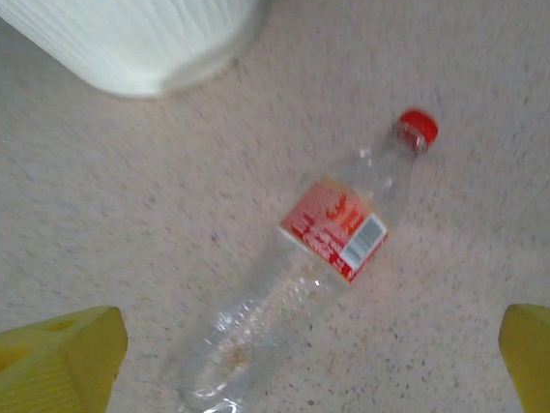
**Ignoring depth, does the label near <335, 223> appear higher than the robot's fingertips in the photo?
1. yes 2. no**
1

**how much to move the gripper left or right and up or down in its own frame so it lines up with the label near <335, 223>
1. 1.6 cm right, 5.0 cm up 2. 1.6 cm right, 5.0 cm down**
2

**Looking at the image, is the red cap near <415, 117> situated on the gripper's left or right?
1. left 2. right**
2

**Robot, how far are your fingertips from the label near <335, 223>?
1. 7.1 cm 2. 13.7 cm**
2

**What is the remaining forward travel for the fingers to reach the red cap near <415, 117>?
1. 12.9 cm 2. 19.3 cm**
2

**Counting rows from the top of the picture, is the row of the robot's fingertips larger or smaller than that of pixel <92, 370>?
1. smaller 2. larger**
1

